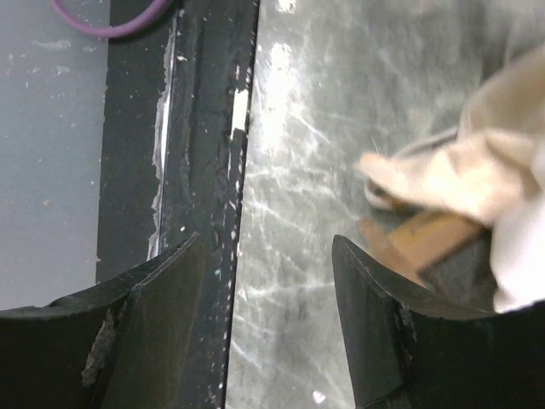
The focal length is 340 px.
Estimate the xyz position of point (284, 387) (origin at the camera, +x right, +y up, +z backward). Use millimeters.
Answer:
(4, -142, -256)

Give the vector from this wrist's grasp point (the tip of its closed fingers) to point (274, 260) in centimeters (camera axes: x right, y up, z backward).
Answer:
(0.2, -2.5, -10.5)

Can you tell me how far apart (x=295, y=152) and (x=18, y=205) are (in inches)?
9.54

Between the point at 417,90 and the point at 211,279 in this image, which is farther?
the point at 211,279

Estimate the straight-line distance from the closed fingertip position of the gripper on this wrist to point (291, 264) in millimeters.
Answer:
107

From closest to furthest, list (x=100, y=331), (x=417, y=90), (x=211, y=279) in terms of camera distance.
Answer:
(x=100, y=331) < (x=417, y=90) < (x=211, y=279)

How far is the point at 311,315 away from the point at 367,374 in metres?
0.167

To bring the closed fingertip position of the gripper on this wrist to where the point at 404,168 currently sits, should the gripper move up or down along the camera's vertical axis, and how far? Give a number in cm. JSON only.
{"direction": "up", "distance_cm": 3.5}

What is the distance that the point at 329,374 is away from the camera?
0.250 metres

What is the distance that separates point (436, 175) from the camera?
0.148 m

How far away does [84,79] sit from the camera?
270 mm

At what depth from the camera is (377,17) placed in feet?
0.771

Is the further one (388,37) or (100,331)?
(388,37)

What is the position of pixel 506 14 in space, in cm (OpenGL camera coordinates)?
(15.1, 12.5, -22.1)

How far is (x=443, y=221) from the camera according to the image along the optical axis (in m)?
0.150

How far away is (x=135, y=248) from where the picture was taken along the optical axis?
0.268 meters

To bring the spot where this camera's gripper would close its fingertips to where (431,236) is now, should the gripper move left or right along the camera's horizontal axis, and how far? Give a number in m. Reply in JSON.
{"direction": "right", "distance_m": 0.074}

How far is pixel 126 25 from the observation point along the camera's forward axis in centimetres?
25.7

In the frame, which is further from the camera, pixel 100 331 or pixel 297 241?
pixel 297 241

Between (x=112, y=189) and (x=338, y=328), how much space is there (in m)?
0.207

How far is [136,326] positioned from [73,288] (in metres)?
0.246

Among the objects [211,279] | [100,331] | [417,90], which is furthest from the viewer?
[211,279]

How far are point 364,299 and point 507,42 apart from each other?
0.227 m

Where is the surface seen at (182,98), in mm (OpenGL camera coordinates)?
(-75, 81, -259)

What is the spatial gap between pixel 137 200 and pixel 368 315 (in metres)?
0.226

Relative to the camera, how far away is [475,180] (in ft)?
0.464

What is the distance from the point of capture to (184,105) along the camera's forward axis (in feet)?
0.851
